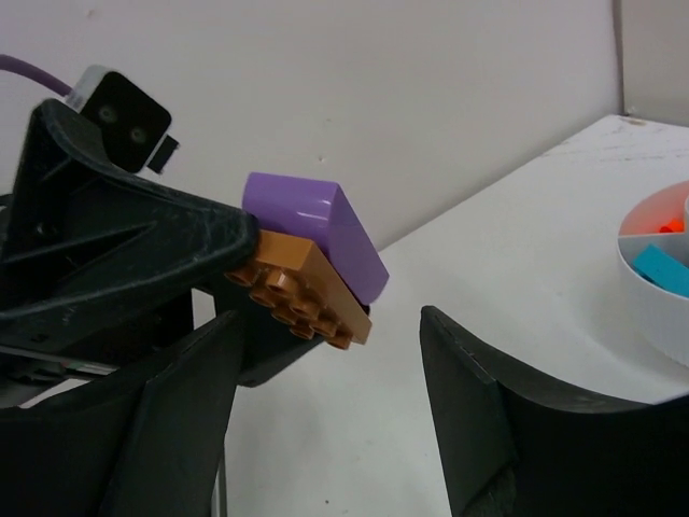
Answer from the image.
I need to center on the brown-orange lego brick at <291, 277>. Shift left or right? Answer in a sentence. To center on the brown-orange lego brick at <291, 277>, the arm must translate left.
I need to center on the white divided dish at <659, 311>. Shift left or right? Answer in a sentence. To center on the white divided dish at <659, 311>, the arm must translate right.
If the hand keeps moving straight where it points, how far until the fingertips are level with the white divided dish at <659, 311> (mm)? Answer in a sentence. For the fingertips to be even with the white divided dish at <659, 311>, the arm must advance 79mm.
